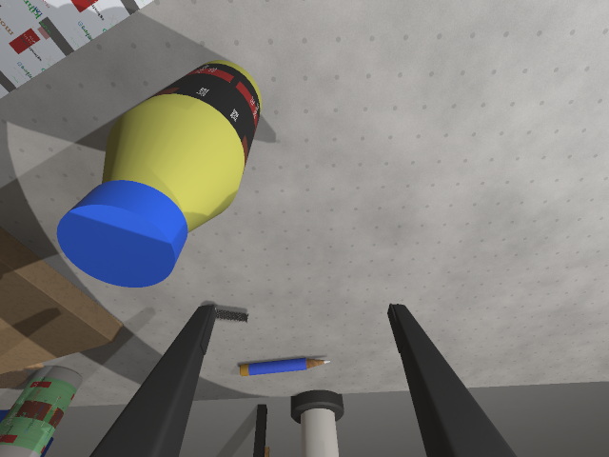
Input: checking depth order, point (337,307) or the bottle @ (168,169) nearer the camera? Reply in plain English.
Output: Between point (337,307) and the bottle @ (168,169), the one more in the foreground is the bottle @ (168,169).
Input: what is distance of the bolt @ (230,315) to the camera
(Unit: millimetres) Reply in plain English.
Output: The depth of the bolt @ (230,315) is 341 mm.
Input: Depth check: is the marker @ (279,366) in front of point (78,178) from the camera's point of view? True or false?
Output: False
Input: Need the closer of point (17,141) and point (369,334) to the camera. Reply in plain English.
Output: Comparing point (17,141) with point (369,334), the nearer to the camera is point (17,141).
